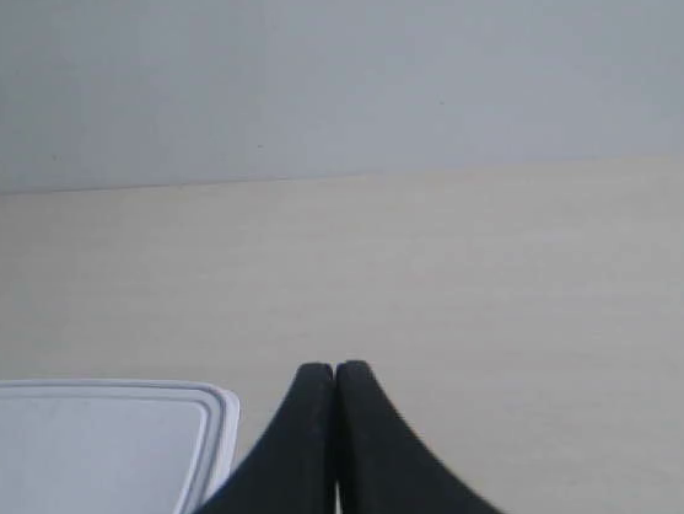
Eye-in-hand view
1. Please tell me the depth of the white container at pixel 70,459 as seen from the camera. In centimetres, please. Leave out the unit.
29
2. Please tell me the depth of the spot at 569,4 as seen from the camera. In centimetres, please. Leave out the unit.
61
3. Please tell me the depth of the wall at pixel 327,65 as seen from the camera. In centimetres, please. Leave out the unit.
65
